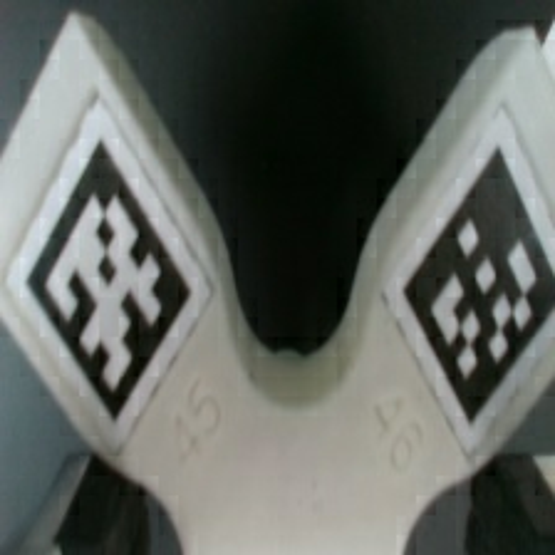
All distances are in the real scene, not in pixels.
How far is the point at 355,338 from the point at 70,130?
46mm

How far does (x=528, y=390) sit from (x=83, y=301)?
0.07 meters

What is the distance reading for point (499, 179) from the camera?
5.5 cm

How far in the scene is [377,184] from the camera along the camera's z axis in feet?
0.34

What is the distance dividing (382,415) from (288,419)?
15mm

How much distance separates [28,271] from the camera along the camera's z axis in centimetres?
6.0

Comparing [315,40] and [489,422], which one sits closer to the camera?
[489,422]

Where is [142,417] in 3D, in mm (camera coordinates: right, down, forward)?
(-23, 13, 64)

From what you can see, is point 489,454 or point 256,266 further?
point 256,266

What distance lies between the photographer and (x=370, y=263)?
0.06 m

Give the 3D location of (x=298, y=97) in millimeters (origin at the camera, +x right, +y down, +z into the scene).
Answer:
(4, -25, 100)

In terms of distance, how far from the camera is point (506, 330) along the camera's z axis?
6.1cm

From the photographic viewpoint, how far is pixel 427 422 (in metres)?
0.06

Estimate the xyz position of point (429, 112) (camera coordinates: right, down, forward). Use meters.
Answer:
(0.038, -0.023, 0.101)

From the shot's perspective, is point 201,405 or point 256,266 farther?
point 256,266

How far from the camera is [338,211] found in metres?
0.10

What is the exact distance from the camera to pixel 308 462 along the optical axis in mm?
64

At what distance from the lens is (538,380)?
2.61 inches

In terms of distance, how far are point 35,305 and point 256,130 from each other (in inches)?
2.22

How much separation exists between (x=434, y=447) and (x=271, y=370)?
0.03 m
